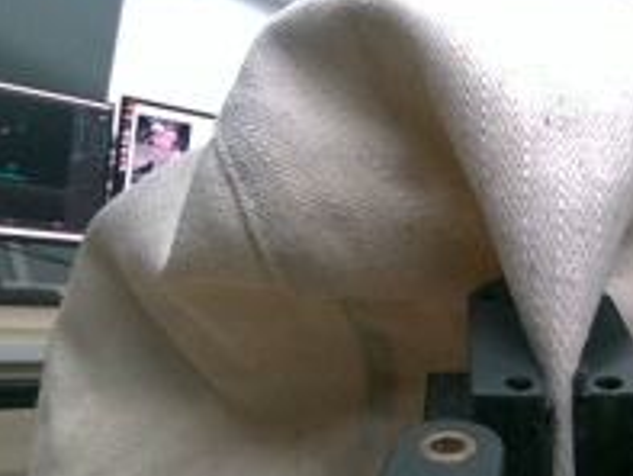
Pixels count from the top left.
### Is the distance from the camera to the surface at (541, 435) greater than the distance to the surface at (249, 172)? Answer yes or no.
No

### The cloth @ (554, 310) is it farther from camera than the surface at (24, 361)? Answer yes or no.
No

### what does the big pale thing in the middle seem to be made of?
coarse woven fabric

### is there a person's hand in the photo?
no, there's no hand in view.

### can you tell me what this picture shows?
a close-up of an off-white cloth pinched between black gripper jaws, with a couple of screens in the background.

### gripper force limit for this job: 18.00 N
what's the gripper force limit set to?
18.00 N

